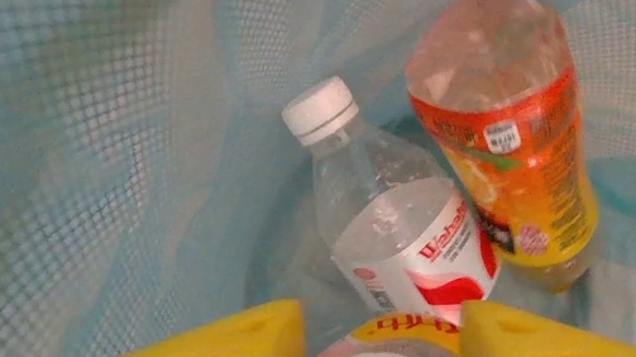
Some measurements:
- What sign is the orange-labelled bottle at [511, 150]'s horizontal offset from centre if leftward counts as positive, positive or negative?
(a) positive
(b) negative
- (b) negative
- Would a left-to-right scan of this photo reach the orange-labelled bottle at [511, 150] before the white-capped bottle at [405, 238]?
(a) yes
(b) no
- (b) no
